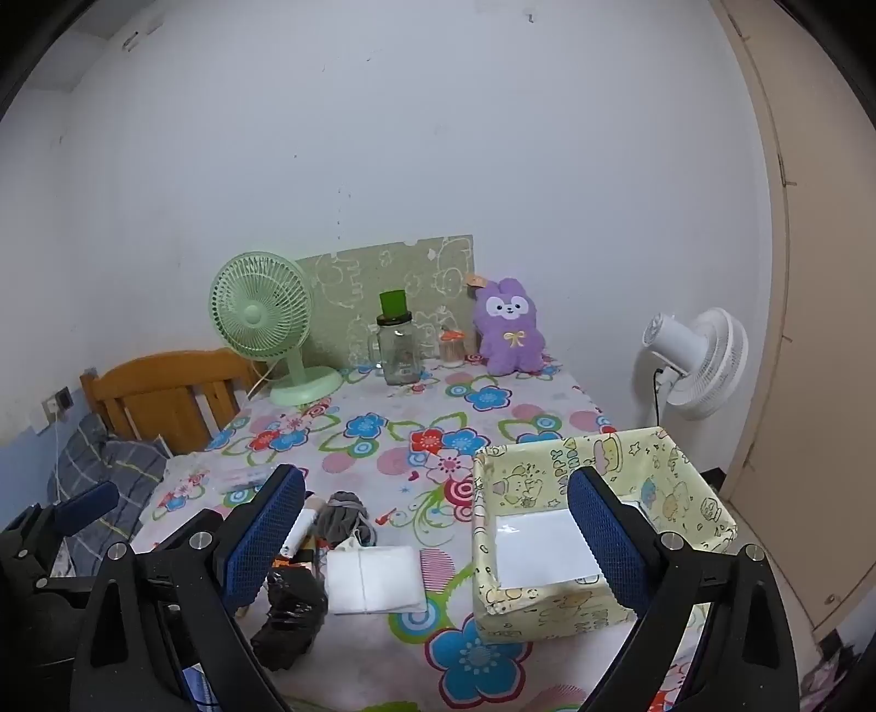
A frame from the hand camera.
Does the width of the purple plush bunny exceed 7 cm? Reply YES or NO. YES
Can you tell me whether the green desk fan or the purple plush bunny is closer to the camera? green desk fan
